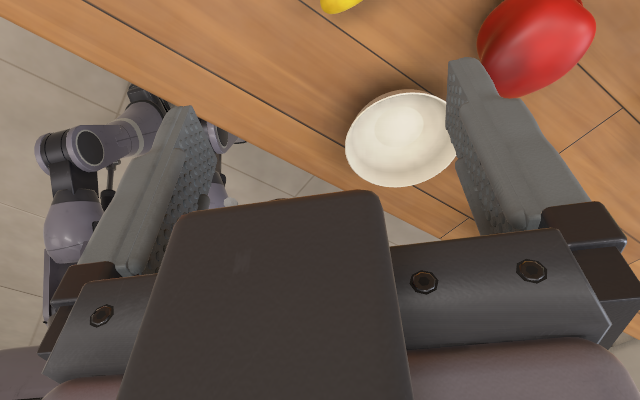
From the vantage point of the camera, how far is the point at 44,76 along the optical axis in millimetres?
1235

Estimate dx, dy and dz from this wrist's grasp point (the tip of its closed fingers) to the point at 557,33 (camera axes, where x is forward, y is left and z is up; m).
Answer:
(0.215, -0.221, 0.122)

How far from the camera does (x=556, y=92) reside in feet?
1.671

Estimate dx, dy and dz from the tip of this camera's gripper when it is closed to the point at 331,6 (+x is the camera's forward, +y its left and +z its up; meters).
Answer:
(0.231, -0.011, 0.155)

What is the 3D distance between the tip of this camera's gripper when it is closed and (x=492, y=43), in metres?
0.323

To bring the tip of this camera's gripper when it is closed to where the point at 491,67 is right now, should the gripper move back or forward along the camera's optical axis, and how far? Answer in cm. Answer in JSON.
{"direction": "forward", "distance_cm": 24.6}

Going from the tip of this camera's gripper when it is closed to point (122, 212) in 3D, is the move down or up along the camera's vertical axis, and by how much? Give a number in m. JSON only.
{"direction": "down", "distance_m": 0.037}

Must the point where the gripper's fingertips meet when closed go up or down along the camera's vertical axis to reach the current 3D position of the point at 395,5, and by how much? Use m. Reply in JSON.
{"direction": "up", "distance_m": 0.179}

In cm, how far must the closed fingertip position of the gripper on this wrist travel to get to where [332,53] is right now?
34.5

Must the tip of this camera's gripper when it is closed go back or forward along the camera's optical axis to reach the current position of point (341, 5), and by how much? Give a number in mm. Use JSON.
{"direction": "forward", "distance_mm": 228}

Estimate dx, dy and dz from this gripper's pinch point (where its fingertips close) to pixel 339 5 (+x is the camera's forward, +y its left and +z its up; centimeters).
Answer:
(22.8, -1.8, 15.5)

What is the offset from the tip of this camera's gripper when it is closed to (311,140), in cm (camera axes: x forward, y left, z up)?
(40.4, 1.3, 5.1)

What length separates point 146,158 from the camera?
5.06 inches

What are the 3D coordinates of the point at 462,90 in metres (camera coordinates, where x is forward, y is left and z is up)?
(0.126, -0.045, 0.035)

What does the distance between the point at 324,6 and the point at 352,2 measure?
2.8cm

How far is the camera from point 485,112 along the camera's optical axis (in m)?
0.115

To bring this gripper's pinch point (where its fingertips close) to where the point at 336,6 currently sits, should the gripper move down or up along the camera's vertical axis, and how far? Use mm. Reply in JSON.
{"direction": "up", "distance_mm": 155}

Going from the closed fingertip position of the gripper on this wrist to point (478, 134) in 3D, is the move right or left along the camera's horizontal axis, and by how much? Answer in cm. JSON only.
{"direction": "right", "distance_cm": 4.3}
